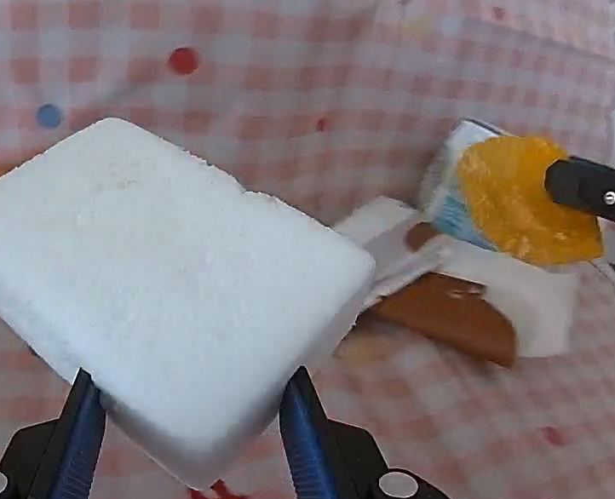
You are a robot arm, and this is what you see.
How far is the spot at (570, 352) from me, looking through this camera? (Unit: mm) ~342 mm
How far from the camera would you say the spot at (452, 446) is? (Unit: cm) ~23.5 cm
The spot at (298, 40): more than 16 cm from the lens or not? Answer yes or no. yes
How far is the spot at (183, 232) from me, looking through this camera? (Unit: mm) ~127 mm
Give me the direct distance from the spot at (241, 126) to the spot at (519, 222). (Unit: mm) ~157 mm
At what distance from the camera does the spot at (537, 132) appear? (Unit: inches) ~16.0 in
